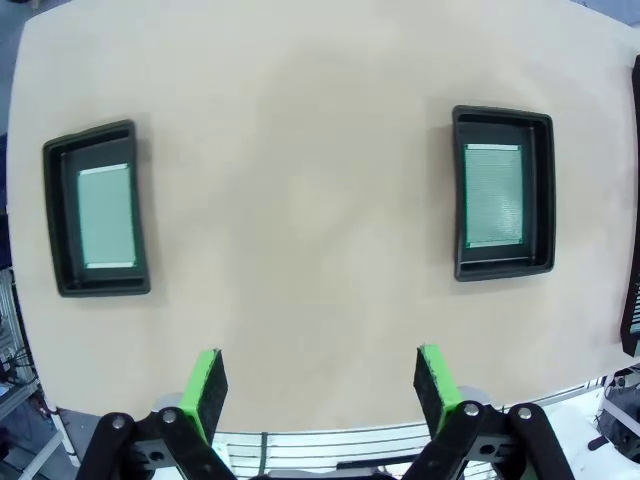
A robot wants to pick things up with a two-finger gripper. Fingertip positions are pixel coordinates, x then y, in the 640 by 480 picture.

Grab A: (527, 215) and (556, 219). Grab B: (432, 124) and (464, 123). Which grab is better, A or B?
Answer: A

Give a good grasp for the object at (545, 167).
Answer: [[441, 192], [469, 192]]

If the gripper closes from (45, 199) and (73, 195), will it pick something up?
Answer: Yes

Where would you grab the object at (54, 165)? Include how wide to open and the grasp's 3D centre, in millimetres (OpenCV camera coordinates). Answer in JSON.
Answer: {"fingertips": [[104, 269], [110, 302]], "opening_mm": 42, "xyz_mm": [-259, 50, 384]}

